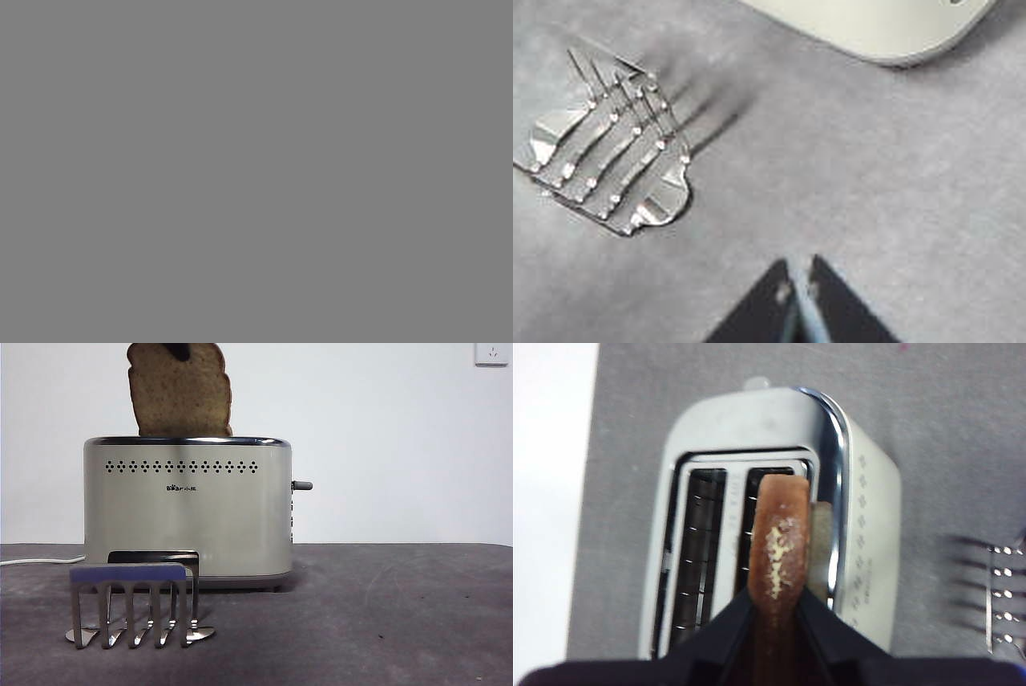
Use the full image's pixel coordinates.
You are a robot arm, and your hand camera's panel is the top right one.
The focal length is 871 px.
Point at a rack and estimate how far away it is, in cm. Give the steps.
Location: (614, 150)
Edges: (569, 206), (655, 58)
Apparent span = √((655 - 569)² + (206 - 58)²) = 171 px
Physical span ≈ 9.7 cm
Distance from the camera = focal length · physical span / apparent span = 871 · 9.7 / 171 = 49.4 cm
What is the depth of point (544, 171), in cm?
48.7
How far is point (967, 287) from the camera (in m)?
0.38
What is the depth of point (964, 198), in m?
0.40
